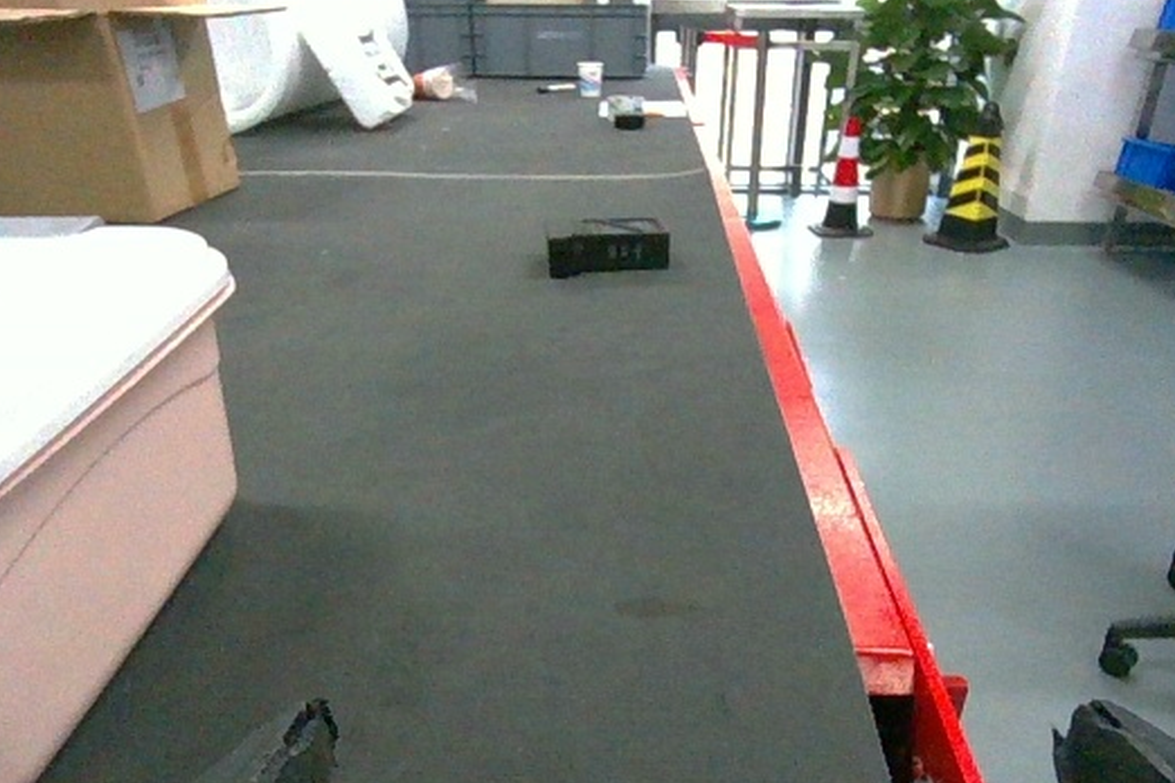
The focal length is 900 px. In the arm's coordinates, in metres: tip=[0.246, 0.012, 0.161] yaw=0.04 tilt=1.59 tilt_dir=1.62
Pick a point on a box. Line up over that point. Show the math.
Box: pixel (32, 552)
Going straight down, the gripper lands: below the image
Offset right in the image ≈ -0.228 m
Offset up in the image ≈ 0.205 m
Image right, in the arm's axes = (cos(yaw), sin(yaw)) = (cos(0.04), sin(0.04)) = (0.999, 0.040)
Image up, in the arm's axes = (-sin(yaw), cos(yaw)) = (-0.040, 0.999)
Move = offset right × image right + offset up × image up = -0.228 × (0.999, 0.040) + 0.205 × (-0.040, 0.999) = (-0.236, 0.196) m
Target = tip + move = (0.246, 0.012) + (-0.236, 0.196) = (0.010, 0.208) m
Distance to move = √((-0.236)² + 0.196²) = 0.307 m
Lined up to begin with (within 0.02 m)? 0.307 ≥ 0.02, so no
